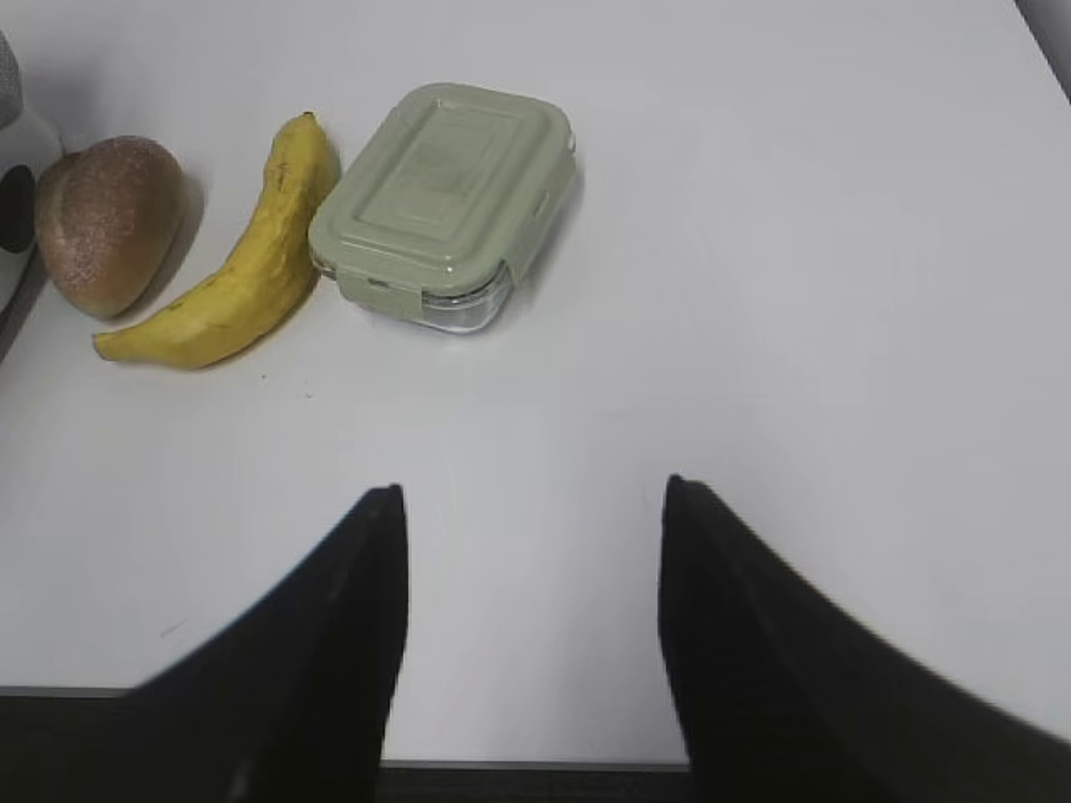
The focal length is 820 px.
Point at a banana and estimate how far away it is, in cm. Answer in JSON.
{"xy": [245, 251], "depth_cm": 42.3}
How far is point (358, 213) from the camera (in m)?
0.404
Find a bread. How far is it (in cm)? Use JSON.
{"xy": [111, 219], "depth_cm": 42.2}
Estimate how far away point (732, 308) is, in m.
0.431
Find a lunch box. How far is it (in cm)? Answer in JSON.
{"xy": [449, 203], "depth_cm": 40.5}
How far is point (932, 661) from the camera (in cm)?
32.6
